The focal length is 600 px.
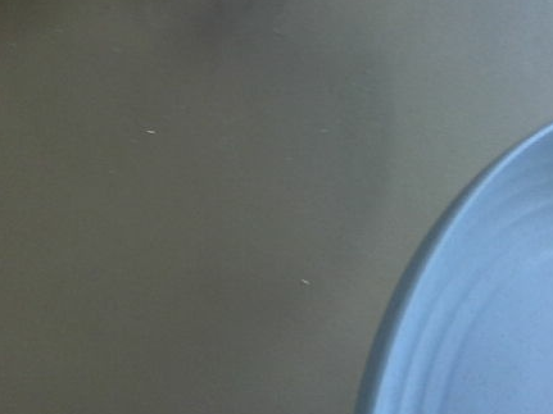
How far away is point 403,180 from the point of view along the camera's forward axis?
1.120 feet

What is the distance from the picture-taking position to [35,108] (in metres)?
0.262

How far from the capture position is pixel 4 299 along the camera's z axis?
0.867 feet

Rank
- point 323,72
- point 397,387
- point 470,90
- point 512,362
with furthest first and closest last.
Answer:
1. point 470,90
2. point 323,72
3. point 512,362
4. point 397,387

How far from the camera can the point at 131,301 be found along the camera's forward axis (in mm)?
286

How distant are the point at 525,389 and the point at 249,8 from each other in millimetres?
211

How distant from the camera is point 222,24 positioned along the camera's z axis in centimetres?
29.1

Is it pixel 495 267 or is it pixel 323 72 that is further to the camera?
pixel 323 72

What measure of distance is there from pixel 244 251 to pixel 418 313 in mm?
142

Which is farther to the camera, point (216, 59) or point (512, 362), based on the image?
point (216, 59)

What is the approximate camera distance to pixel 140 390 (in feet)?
0.956

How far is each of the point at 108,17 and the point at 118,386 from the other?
0.171 meters

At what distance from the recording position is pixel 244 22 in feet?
0.970

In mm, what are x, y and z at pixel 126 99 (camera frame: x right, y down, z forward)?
(-69, -50, 277)

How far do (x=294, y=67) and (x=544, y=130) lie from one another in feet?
0.489

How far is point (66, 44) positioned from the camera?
10.41 inches

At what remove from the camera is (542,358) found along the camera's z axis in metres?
0.204

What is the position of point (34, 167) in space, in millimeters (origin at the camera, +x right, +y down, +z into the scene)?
(-105, -17, 264)

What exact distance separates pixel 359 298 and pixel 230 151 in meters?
0.112

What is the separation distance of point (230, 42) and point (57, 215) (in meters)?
0.115

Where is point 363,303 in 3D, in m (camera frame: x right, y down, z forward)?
(0.049, 0.054, 0.338)

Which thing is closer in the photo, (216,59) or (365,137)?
(216,59)

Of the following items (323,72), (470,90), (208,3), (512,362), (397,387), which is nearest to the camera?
(397,387)
